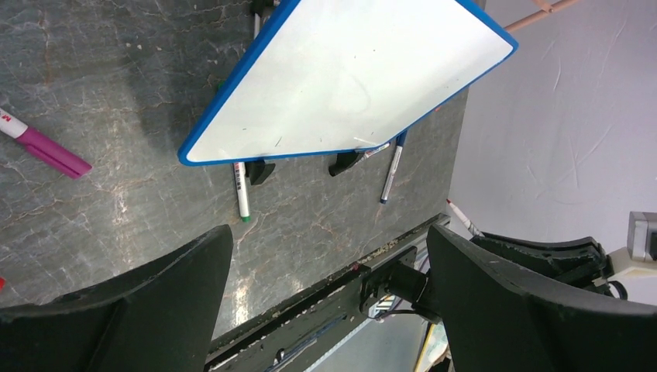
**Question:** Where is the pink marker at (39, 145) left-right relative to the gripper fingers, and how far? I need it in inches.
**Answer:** 6.9 in to the left.

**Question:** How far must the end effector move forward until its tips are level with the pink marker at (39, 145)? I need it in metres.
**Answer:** Roughly 0.068 m.

